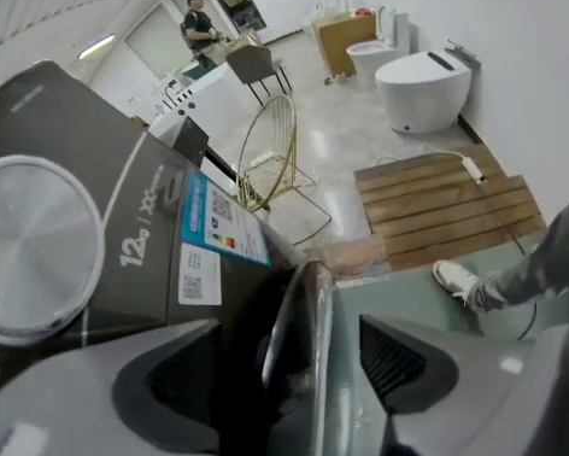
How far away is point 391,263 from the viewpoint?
722 mm

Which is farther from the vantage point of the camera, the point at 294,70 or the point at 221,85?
the point at 294,70

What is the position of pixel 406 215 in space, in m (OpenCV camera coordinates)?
(0.589, -0.063, 0.770)

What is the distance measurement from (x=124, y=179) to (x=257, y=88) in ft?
9.435

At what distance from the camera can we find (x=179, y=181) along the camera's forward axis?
0.378ft

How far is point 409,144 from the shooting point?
43.44 inches

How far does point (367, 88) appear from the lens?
1516 mm

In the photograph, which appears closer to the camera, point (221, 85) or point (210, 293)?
point (210, 293)

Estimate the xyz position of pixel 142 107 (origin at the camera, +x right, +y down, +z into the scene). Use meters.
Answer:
(-4.094, -3.457, 3.904)

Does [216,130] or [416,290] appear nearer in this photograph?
[416,290]

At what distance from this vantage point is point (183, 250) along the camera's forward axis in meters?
0.102

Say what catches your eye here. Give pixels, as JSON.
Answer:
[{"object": "chrome-rimmed round door", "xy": [304, 348]}]

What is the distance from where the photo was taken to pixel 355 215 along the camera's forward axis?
1.070 m

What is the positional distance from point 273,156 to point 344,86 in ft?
3.973

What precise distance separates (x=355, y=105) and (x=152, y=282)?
197.0 cm

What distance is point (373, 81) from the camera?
1.538m

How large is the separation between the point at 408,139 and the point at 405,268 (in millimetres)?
1033

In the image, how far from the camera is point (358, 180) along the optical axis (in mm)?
1046
